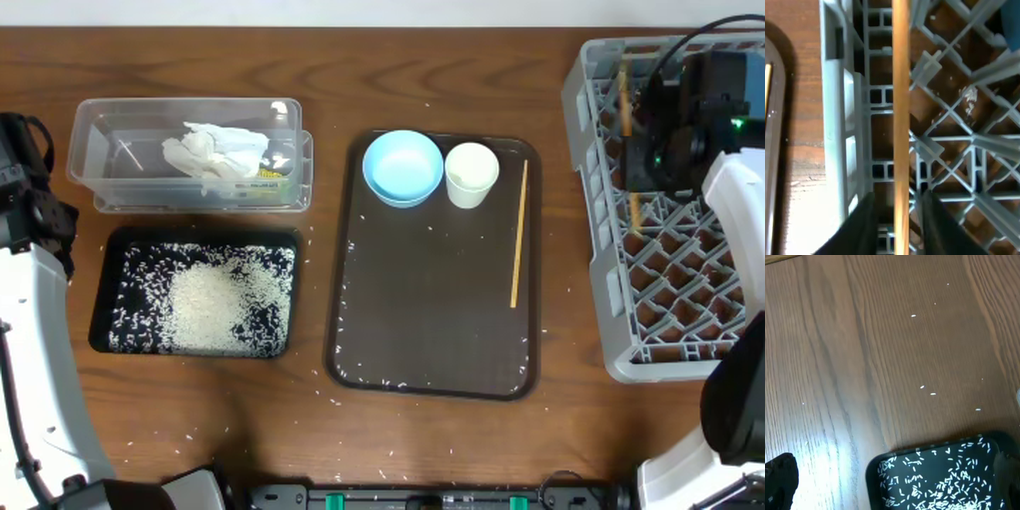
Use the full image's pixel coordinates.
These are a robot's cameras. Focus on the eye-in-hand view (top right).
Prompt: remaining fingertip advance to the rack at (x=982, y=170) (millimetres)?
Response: 101

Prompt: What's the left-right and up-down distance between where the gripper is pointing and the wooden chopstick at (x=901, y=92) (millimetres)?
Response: 2 to the right; 47 up

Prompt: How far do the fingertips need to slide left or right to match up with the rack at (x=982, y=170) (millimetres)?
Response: 78 to the right

